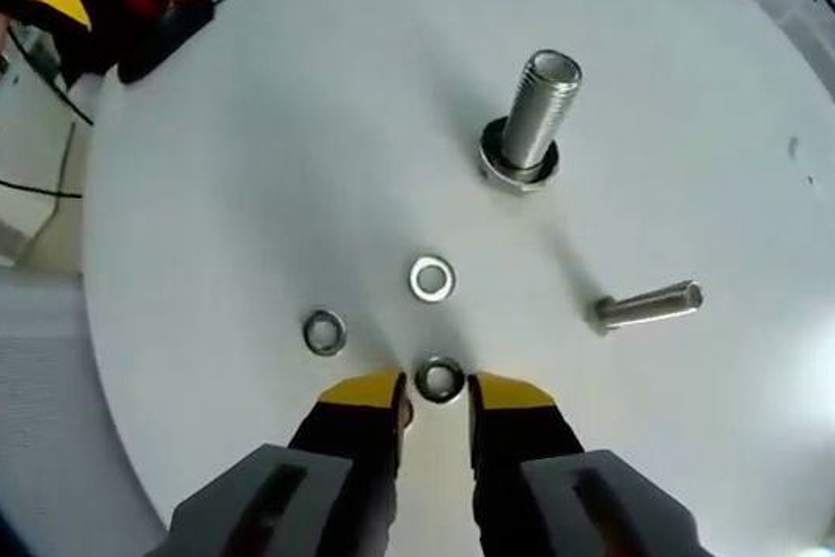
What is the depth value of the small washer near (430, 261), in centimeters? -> 13.9 centimeters
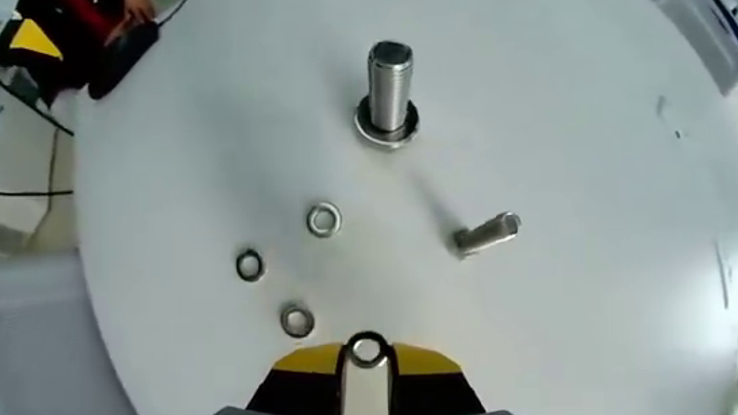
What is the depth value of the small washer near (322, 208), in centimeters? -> 15.9 centimeters
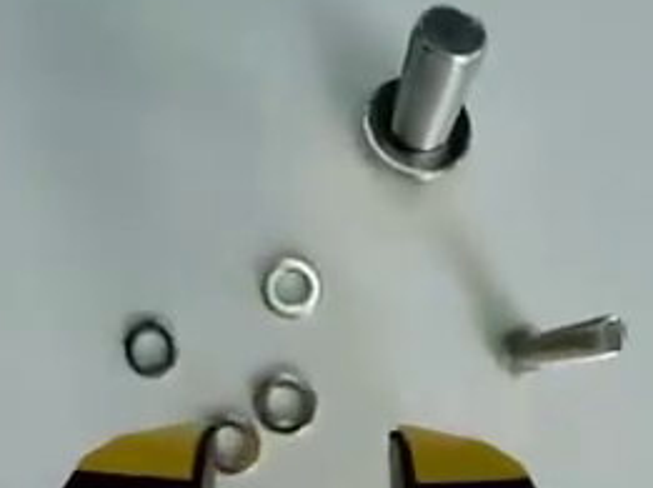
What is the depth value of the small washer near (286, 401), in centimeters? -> 15.6 centimeters
